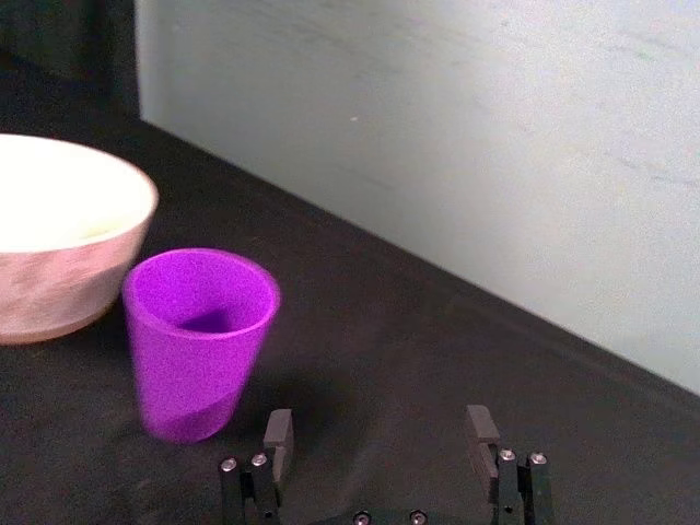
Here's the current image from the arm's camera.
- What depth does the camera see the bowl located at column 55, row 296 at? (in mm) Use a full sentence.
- The range from the camera to the bowl located at column 55, row 296 is 214 millimetres.
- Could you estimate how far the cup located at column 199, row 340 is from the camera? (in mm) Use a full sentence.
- Looking through the camera, the cup located at column 199, row 340 is about 164 millimetres away.
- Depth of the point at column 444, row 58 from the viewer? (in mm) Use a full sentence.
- The z-distance from the camera to the point at column 444, row 58 is 657 millimetres.
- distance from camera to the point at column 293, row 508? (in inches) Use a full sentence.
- The range from the camera to the point at column 293, row 508 is 8.6 inches.
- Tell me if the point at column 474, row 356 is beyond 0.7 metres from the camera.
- No.
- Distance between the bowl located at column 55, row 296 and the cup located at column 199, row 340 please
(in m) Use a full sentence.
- Between the bowl located at column 55, row 296 and the cup located at column 199, row 340, the distance is 0.104 metres.
